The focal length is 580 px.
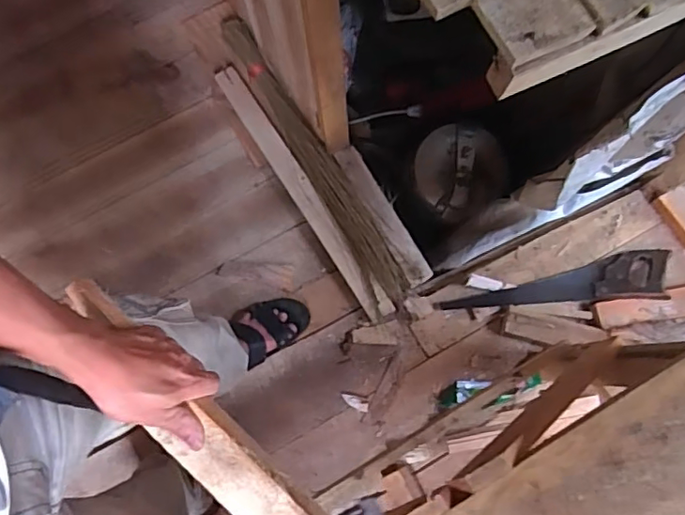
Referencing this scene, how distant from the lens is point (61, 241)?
1326mm

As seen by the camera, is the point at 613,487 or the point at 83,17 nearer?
the point at 613,487

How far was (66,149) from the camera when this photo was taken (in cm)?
139.6

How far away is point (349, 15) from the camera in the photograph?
170.3 centimetres

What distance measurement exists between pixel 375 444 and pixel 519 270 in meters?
0.47

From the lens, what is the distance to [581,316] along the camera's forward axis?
1.18m

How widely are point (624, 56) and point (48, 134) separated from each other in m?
1.30

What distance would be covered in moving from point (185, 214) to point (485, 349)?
734mm

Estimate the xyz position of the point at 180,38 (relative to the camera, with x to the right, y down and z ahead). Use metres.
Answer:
(-0.401, -0.542, 1.424)

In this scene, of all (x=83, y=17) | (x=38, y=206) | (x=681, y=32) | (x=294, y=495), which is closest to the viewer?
(x=294, y=495)

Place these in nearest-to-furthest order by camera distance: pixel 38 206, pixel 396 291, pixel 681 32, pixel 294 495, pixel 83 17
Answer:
pixel 294 495 < pixel 681 32 < pixel 396 291 < pixel 38 206 < pixel 83 17

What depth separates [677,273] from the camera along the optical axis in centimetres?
117.0

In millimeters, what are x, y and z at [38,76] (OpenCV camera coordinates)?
(-789, -468, 1491)

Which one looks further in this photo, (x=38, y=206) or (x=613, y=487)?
(x=38, y=206)

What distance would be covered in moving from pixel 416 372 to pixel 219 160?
0.66m

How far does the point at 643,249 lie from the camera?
1.21m

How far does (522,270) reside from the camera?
1217mm

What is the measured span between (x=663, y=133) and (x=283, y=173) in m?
0.76

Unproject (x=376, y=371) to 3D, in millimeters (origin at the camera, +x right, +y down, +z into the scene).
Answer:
(71, 237, 1195)

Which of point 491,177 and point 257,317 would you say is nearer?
point 257,317

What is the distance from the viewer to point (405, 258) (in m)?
1.22

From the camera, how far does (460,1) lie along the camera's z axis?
0.53m

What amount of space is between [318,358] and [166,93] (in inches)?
29.46
